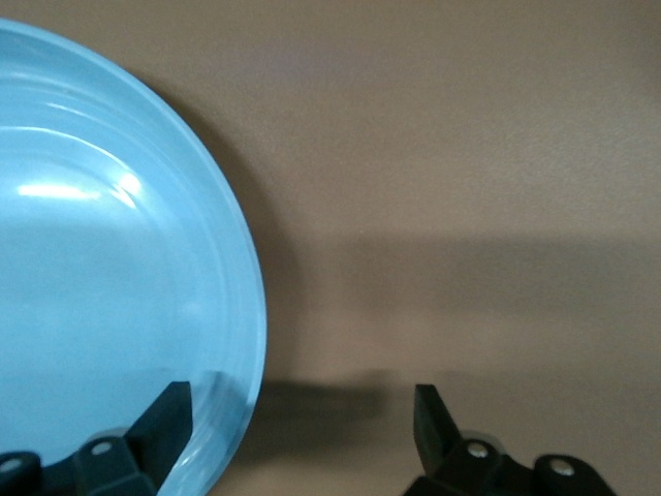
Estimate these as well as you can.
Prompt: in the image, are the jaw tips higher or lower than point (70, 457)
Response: higher

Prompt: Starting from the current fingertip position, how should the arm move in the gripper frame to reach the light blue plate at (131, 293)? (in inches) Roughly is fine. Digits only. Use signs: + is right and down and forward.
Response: [-3, -2, 0]

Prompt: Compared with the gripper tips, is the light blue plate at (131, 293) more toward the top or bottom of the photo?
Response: top

